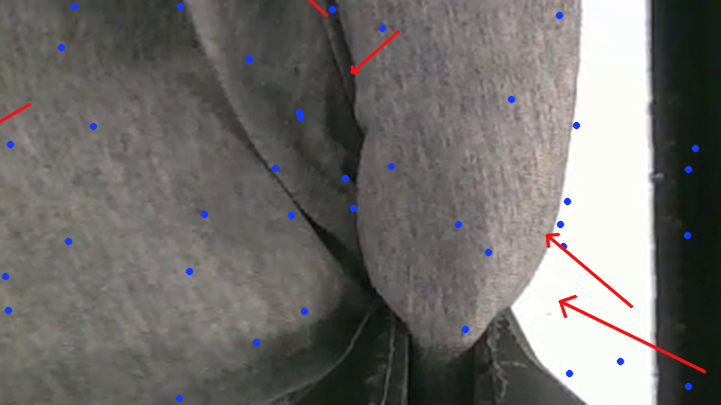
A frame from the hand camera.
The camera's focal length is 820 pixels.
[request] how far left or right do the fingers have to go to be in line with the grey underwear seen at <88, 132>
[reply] 1.9 inches left.
